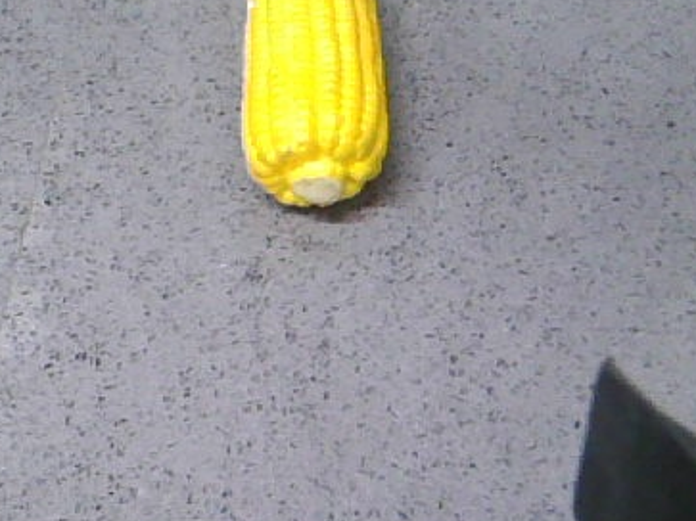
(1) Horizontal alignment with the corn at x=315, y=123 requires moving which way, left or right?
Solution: right
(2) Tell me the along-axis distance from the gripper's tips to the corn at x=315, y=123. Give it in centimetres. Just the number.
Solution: 20.4
